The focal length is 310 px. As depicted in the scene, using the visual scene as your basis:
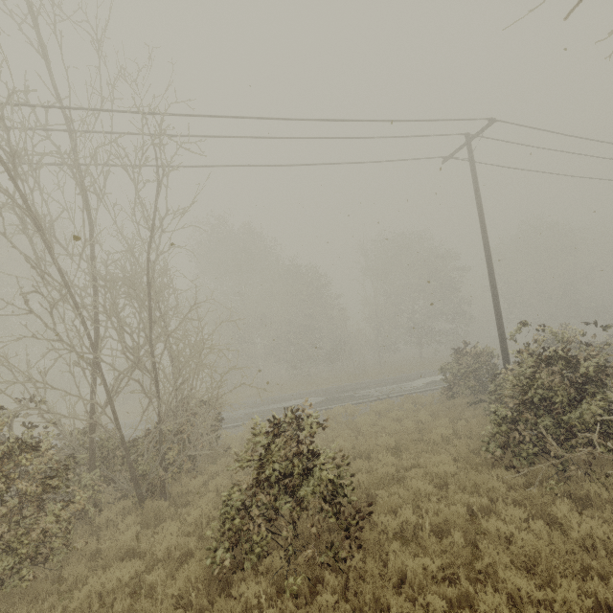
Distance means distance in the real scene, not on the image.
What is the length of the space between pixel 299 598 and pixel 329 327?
2972 cm

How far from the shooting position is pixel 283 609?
478cm

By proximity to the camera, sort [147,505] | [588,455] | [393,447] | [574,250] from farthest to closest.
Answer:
[574,250] > [393,447] > [588,455] > [147,505]

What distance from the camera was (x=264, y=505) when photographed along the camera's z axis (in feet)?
19.2

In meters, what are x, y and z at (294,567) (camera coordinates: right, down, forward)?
(-0.21, 4.58, 5.38)

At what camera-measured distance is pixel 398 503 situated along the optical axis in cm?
714

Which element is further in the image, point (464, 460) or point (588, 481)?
point (464, 460)

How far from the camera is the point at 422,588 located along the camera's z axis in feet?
15.9

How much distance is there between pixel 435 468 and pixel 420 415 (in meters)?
5.38

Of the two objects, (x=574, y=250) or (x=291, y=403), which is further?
(x=574, y=250)

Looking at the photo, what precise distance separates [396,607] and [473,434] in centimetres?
802

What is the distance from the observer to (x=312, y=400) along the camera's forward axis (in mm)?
20047

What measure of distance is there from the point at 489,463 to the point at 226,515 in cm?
740

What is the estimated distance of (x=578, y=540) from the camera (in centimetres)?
518

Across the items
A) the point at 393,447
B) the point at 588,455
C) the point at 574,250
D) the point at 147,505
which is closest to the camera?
the point at 147,505

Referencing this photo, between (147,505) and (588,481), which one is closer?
(588,481)

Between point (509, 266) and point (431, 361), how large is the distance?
2285cm

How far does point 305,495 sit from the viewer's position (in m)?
5.32

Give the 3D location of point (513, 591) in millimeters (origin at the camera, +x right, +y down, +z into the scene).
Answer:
(2986, 4104, 4414)

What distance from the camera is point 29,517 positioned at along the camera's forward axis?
550cm

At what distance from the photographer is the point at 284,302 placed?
3072 centimetres
